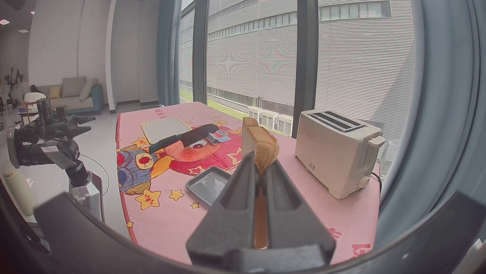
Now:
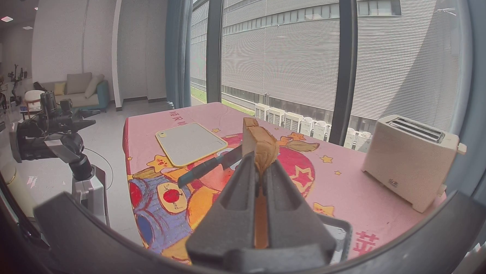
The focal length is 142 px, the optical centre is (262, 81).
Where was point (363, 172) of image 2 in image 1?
[294, 158]
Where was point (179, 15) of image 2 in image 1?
[169, 21]
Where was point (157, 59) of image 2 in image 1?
[149, 63]
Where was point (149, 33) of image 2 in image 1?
[142, 38]
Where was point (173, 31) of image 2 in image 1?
[164, 37]
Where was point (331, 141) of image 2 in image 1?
[294, 135]
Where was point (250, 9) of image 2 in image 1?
[230, 17]
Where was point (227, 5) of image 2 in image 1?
[212, 12]
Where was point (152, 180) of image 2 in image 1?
[133, 152]
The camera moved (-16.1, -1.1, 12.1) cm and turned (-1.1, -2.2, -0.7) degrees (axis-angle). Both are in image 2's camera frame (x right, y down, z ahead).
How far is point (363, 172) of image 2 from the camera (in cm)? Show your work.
In image 1: (294, 158)
Lens distortion: too large to triangulate
Depth by eye ≈ 30.5 cm
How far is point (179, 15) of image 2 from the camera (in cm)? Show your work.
In image 1: (169, 21)
Lens distortion: too large to triangulate
Depth by eye ≈ 196.2 cm
